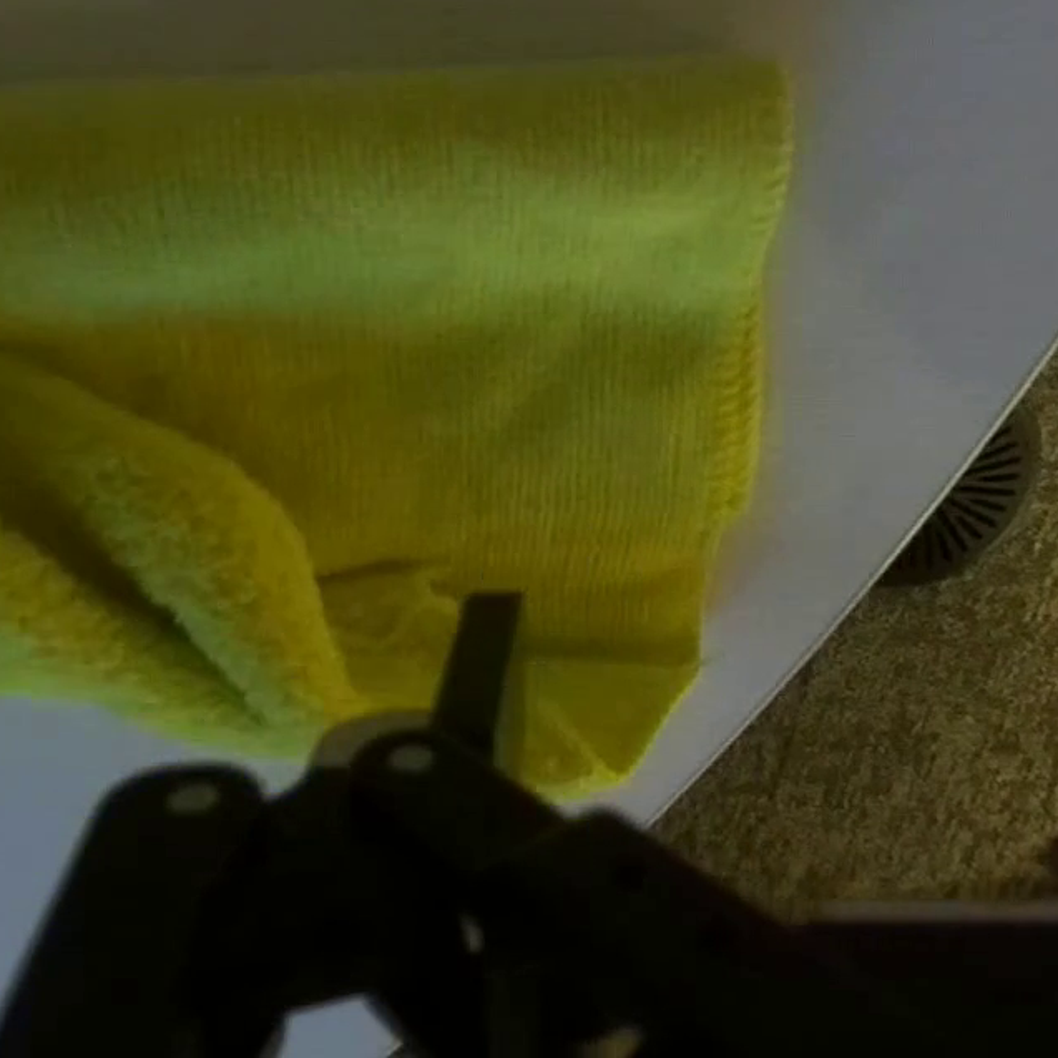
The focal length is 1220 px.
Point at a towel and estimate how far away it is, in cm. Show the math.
Pixel: (88, 391)
Edges: (170, 82), (170, 733)
Apparent span = 733 − 82 = 651 px
Actual span ≈ 10.4 cm
Distance from the camera = focal length × actual span / apparent span = 1220 × 10.4 / 651 = 19.5 cm
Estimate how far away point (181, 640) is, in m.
0.20
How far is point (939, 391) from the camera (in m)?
0.23
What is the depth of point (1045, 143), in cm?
20.7
